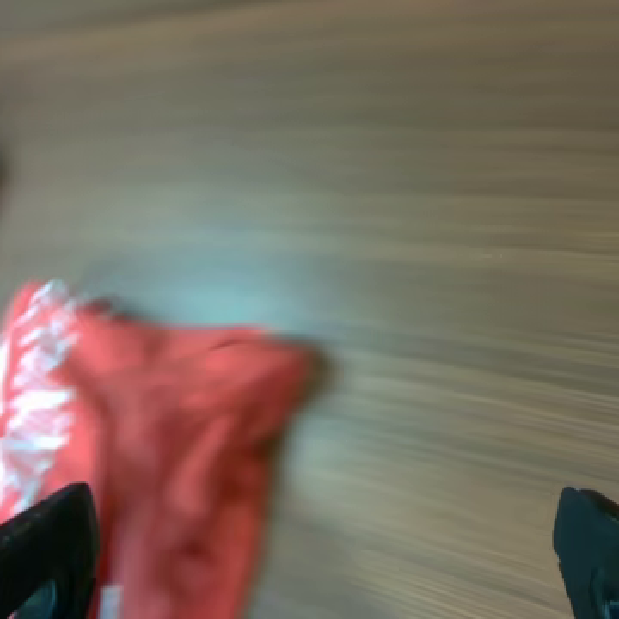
Is the red cloth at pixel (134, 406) leftwards compared to the claw? (Y/N)
Answer:
Y.
Along the approach direction, how far must the gripper still advance to reach the red cloth? Roughly is fine.
Answer:
174 mm.
